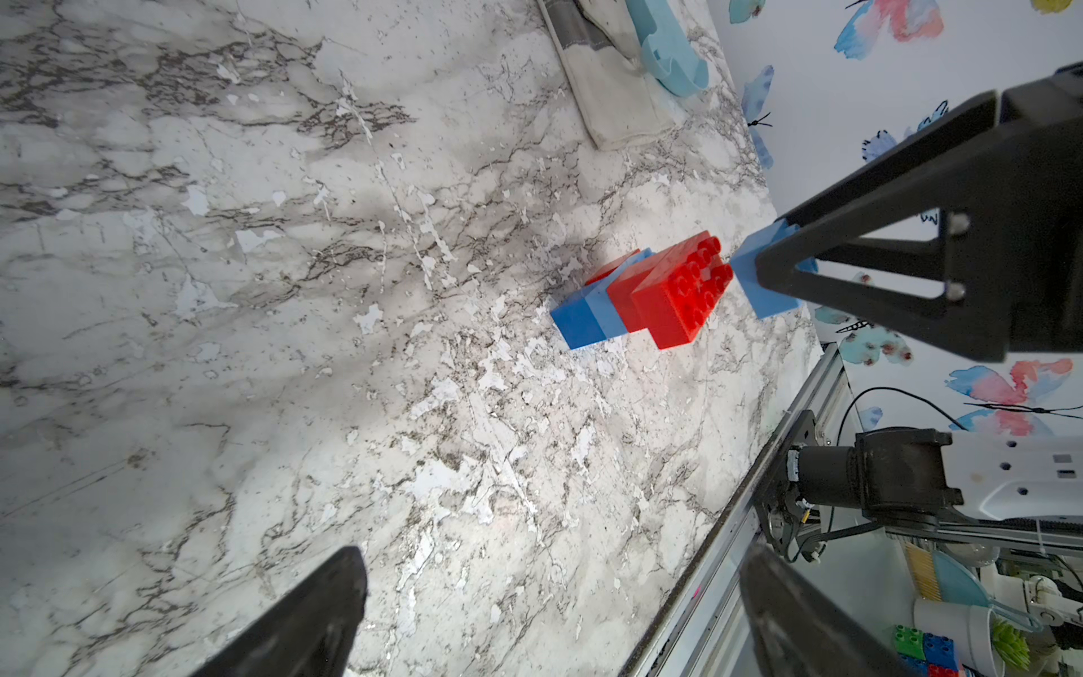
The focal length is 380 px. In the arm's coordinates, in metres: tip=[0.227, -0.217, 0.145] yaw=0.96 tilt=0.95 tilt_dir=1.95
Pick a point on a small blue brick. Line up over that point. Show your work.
Small blue brick: at (769, 302)
Spot straight below the gripper: (390, 508)
Gap right in the picture: about 0.108 m
Gap up in the picture: about 0.084 m
Picture right, in the arm's axes = (cos(yaw), sin(yaw)) = (cos(0.96), sin(0.96)) = (0.574, 0.819)
Picture up, in the arm's axes = (-sin(yaw), cos(yaw)) = (-0.819, 0.574)
Move = gap right * picture right + gap up * picture up = 0.108 * (0.574, 0.819) + 0.084 * (-0.819, 0.574) = (-0.007, 0.137) m
Target = tip + move = (0.227, -0.217) + (-0.007, 0.137) = (0.220, -0.080) m
Length of the move = sqrt((-0.007)^2 + 0.137^2) = 0.137 m
Lined up already (within 0.02 m)? 0.137 >= 0.02, so no
